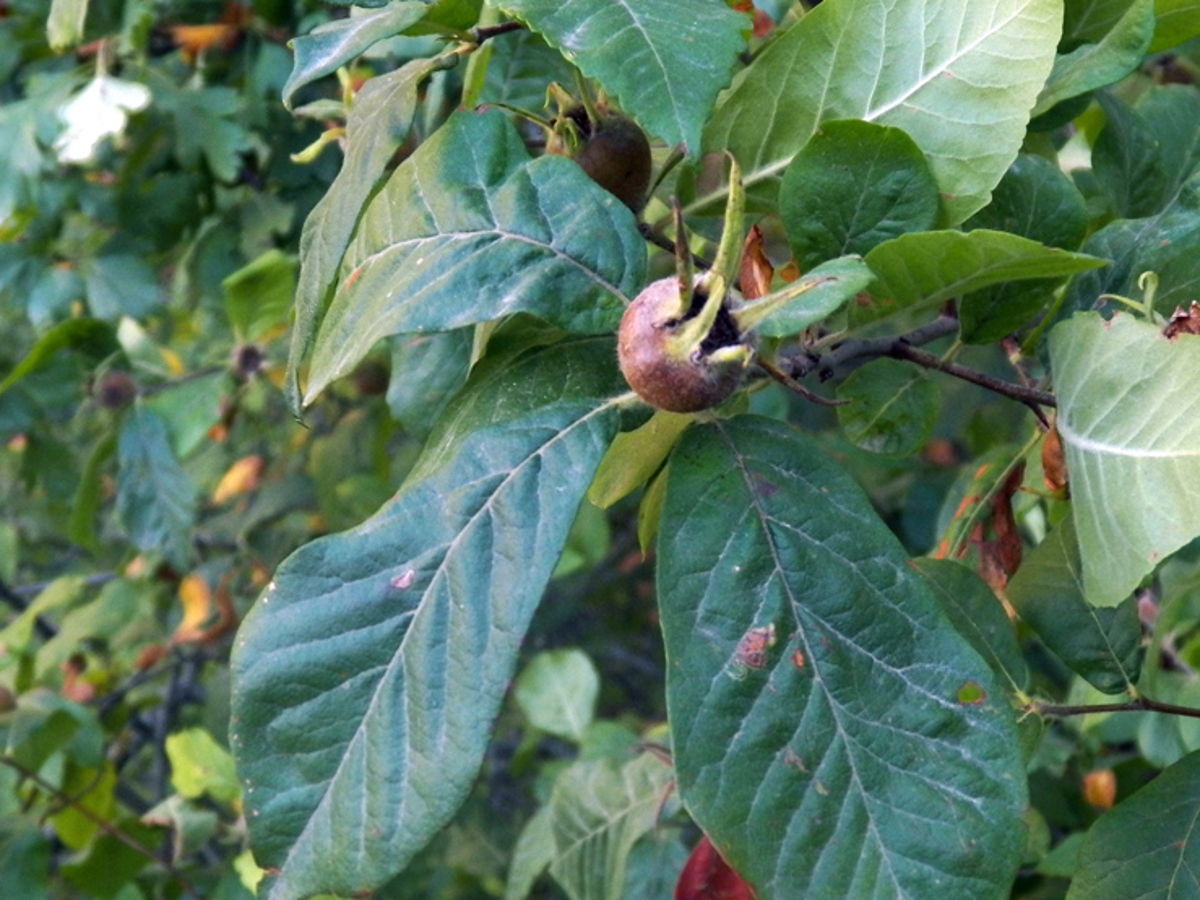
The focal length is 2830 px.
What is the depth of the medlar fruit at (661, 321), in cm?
50.1
